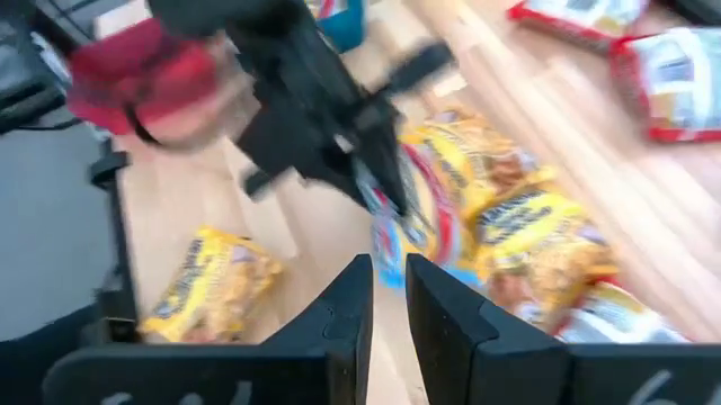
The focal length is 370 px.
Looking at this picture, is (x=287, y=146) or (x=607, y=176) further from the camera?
(x=607, y=176)

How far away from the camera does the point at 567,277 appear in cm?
31.1

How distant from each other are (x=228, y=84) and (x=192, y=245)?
0.258 metres

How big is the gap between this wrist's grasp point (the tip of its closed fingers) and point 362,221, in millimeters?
300

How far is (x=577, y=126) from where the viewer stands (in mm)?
407

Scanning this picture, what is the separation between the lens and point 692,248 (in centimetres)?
33.8

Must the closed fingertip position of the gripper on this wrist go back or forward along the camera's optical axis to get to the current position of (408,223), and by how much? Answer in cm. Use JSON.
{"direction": "forward", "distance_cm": 16.1}

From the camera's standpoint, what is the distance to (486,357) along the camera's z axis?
0.057 meters

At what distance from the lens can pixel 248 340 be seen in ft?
1.241

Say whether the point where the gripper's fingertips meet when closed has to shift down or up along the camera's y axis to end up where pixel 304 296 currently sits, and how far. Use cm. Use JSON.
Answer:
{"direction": "down", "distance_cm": 7.7}

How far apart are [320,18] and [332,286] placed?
46.8 centimetres

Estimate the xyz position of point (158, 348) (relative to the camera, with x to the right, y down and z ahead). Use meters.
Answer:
(-0.019, 0.014, 0.035)

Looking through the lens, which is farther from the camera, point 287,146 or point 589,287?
point 589,287

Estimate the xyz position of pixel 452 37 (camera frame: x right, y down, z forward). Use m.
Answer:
(0.127, -0.227, 0.492)

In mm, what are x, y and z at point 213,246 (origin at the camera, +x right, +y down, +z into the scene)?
(-155, 44, 391)

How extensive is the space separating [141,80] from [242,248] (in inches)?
12.31

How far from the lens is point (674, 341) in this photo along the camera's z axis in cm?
28.2

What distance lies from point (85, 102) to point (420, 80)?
0.487 metres

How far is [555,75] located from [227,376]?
1.659 ft

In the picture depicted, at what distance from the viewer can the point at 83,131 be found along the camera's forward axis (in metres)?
0.570

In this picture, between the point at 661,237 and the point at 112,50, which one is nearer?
the point at 661,237

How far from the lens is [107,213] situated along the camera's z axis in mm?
481

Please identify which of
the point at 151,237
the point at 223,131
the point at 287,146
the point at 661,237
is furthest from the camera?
the point at 223,131

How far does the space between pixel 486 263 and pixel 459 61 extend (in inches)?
11.05

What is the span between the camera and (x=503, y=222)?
0.341 metres

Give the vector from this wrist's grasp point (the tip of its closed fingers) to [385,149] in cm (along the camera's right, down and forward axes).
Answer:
(0.9, -5.8, 14.6)

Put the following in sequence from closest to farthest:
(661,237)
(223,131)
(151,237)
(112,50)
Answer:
1. (661,237)
2. (151,237)
3. (223,131)
4. (112,50)
